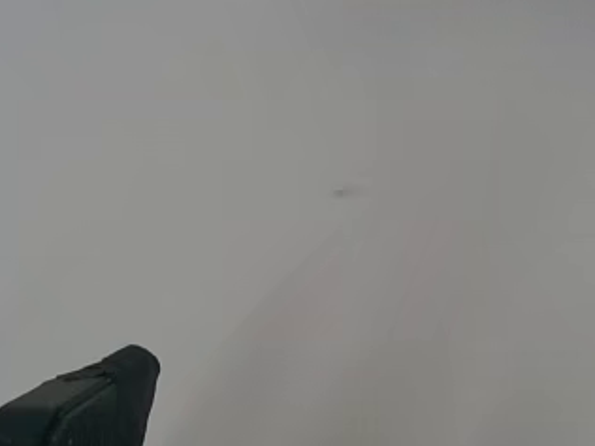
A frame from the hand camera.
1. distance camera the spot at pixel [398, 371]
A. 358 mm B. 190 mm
B
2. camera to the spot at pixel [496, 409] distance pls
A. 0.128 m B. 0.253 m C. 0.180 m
C
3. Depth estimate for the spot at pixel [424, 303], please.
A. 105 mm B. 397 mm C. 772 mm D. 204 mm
D
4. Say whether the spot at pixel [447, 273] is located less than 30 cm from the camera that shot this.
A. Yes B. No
A
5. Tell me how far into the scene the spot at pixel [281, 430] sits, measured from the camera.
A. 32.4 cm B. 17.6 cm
B
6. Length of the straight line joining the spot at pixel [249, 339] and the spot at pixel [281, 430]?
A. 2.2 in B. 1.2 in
B
